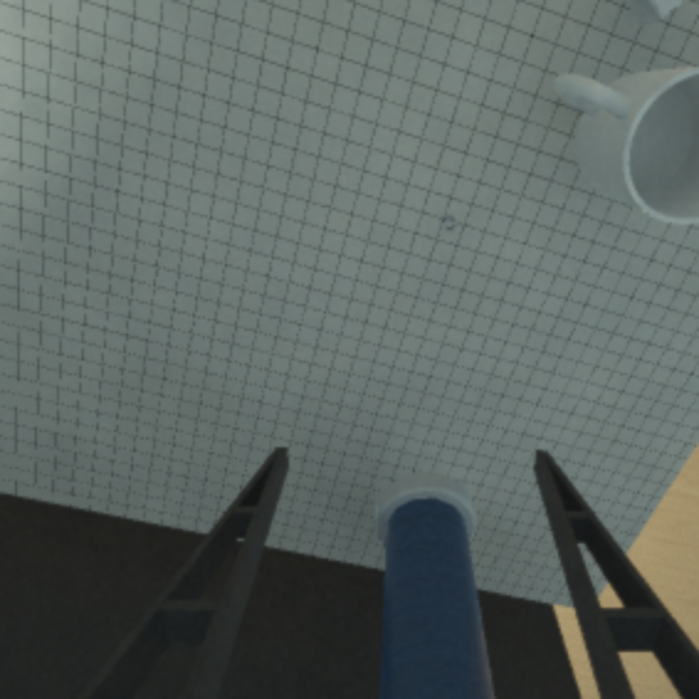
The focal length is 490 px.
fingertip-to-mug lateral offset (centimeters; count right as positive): 17.5
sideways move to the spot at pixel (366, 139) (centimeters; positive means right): -3.1
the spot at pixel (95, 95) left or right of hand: left
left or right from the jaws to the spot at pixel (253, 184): left
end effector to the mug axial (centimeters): 23.1
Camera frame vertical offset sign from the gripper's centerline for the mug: up
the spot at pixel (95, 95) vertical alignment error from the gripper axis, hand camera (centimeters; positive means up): 9.3
